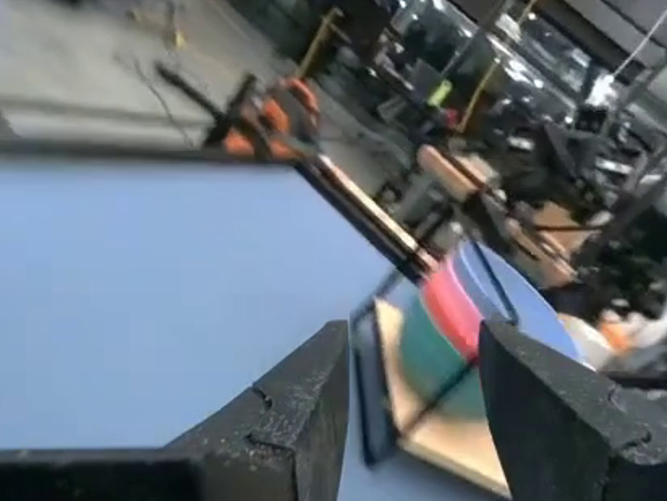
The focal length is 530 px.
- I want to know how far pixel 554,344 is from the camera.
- Estimated at 42 cm.
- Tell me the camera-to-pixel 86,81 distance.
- Pixel 86,81 sits about 231 cm away.
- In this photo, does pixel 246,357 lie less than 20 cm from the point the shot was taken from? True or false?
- False.
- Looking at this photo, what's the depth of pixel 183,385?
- Looks like 38 cm.
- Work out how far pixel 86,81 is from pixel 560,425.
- approx 260 cm
